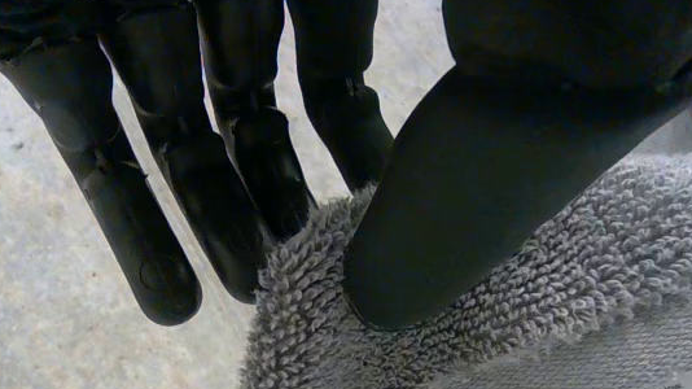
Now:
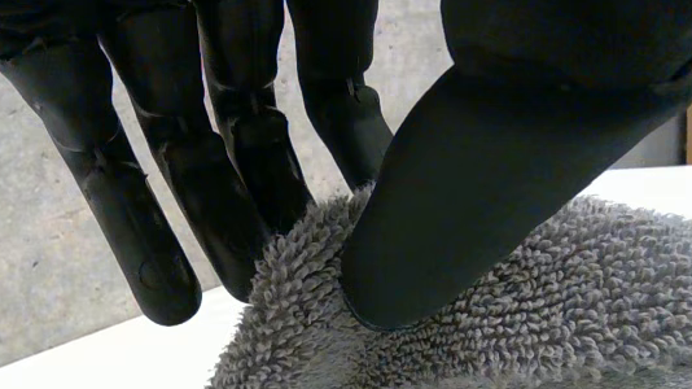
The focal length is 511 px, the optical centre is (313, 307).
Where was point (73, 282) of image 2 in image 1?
out of view
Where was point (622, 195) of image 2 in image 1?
hidden
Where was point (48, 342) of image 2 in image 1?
out of view
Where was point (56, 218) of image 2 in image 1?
out of view
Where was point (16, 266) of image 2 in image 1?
out of view
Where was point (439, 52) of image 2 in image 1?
hidden
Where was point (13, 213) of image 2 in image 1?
out of view
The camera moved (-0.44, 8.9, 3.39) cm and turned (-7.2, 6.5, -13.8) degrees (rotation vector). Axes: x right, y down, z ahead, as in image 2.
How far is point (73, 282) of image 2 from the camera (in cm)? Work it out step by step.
In image 1: out of view, so can't triangulate
Estimated depth ≈ 60.3 cm
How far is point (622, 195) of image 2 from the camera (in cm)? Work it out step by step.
In image 1: hidden, so can't triangulate
Estimated depth ≈ 65.6 cm
